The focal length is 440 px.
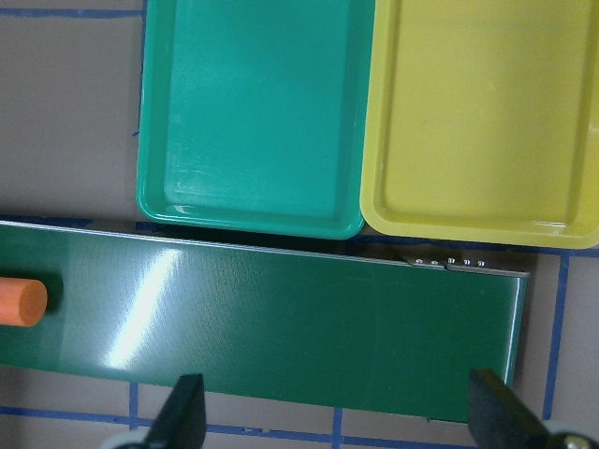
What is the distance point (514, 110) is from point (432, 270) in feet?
0.664

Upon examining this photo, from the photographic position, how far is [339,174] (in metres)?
0.485

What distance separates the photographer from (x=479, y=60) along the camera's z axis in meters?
0.465

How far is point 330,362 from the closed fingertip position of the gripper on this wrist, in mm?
282

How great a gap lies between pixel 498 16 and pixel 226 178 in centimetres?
34.1

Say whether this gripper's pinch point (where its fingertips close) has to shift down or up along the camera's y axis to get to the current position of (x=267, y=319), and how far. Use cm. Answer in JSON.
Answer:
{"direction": "down", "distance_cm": 3.6}

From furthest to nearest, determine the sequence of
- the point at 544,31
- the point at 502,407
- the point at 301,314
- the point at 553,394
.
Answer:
the point at 553,394 → the point at 544,31 → the point at 301,314 → the point at 502,407

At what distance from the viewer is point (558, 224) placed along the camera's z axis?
18.77 inches

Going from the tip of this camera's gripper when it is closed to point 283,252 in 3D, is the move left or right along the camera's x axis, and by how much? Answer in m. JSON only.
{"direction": "left", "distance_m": 0.030}

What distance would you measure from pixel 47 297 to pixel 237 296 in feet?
0.647

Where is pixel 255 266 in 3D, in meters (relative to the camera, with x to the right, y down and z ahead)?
(-0.045, 0.041, 0.428)

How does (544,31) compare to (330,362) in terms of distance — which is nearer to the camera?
(330,362)

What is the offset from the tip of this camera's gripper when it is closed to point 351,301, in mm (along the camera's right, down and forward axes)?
(37, 18, 265)

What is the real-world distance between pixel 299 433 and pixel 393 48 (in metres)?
0.451

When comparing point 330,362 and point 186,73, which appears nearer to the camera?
point 330,362

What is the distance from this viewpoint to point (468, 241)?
0.456 meters

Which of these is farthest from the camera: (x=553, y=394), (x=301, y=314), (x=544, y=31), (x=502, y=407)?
(x=553, y=394)

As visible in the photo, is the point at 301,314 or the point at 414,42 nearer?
the point at 301,314

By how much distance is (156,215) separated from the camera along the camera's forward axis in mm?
476

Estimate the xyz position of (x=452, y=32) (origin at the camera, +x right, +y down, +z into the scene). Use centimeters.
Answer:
(16.1, -20.6, 46.4)

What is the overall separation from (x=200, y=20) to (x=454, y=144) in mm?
310

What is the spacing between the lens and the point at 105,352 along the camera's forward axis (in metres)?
0.445

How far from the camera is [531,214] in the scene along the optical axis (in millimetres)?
477

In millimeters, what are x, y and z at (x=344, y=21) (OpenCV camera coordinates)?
(47, -220, 470)

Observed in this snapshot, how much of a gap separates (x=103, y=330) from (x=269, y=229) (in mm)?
198

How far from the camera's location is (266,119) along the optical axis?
1.589 feet

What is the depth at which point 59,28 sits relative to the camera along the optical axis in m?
0.491
